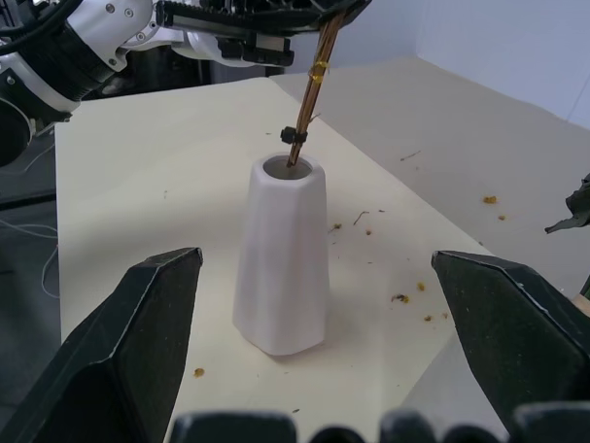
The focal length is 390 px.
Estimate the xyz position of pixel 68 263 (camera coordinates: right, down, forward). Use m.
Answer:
(-0.207, 0.039, 0.344)

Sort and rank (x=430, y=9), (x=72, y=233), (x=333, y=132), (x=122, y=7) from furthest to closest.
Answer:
(x=430, y=9)
(x=333, y=132)
(x=72, y=233)
(x=122, y=7)

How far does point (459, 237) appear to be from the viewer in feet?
1.33

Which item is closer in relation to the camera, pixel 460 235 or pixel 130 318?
pixel 130 318

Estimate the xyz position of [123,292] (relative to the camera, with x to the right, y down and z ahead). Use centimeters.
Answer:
(-3.1, 1.3, 6.9)

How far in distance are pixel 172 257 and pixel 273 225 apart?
14.5cm

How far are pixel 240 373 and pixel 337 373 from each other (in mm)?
70

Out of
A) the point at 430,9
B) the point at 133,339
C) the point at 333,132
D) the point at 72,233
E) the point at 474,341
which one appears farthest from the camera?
the point at 430,9

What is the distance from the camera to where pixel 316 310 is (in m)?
0.27

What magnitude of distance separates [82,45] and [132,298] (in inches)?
9.88

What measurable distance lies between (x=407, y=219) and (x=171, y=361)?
0.38 meters

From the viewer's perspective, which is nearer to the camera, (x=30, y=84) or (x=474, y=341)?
(x=474, y=341)

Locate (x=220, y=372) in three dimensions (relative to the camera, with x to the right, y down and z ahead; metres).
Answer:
(-0.053, 0.108, 0.271)

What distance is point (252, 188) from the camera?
22.9cm

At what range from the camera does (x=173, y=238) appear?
0.38 metres

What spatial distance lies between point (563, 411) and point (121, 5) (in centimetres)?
29.1

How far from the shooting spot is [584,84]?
615 mm

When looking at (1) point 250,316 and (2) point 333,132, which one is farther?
(2) point 333,132

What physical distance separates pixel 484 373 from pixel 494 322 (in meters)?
0.01

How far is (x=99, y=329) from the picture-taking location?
0.06 metres

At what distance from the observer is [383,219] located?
423 mm

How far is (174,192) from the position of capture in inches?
17.50

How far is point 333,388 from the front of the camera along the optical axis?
26.8 centimetres
